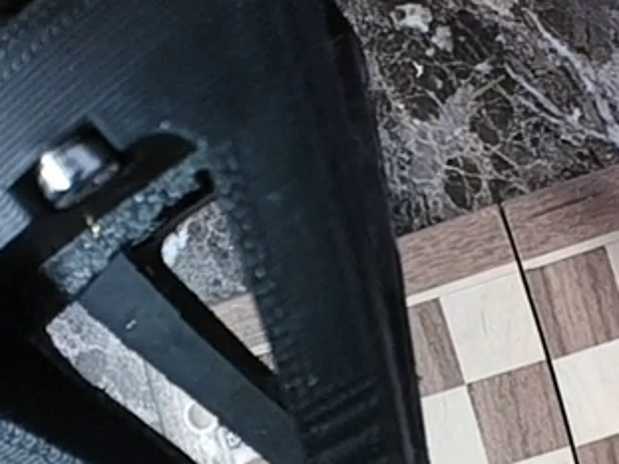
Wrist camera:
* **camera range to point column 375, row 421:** 0.063 m
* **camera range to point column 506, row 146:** 0.249 m
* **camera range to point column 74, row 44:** 0.049 m
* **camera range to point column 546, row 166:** 0.244 m
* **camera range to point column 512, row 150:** 0.248 m
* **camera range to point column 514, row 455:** 0.213 m
